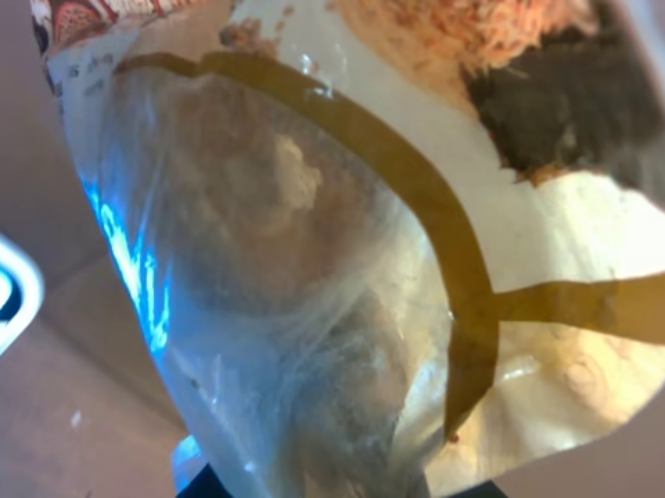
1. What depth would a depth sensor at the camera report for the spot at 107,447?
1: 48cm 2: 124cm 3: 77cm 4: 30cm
4
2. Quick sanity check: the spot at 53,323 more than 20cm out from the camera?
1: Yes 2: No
1
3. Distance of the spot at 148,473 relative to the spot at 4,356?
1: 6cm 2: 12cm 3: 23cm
2
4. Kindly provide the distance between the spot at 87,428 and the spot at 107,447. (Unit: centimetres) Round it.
2cm
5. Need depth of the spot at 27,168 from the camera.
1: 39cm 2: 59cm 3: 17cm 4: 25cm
4
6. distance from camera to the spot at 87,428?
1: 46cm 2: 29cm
2
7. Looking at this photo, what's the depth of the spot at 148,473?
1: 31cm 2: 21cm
1
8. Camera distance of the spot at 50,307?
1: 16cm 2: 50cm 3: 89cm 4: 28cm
4
